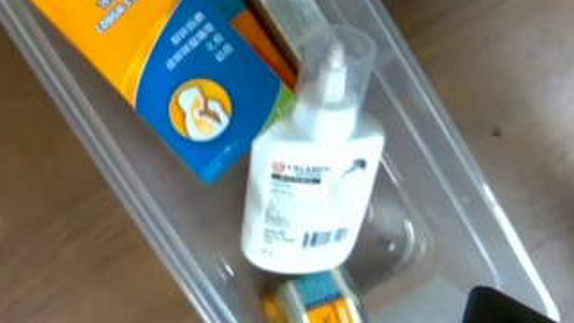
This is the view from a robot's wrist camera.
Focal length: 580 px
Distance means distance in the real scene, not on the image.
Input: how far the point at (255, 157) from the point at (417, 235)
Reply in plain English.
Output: I'd say 5.5 inches.
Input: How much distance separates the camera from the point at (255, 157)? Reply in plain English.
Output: Roughly 11.2 inches.
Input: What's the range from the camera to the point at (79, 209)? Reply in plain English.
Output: Roughly 13.0 inches from the viewpoint.
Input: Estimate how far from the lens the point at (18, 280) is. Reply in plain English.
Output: Around 13.0 inches.
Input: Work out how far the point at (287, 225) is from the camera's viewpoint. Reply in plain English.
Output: Somewhere near 12.0 inches.
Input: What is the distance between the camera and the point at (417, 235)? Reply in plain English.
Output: I'd say 14.8 inches.
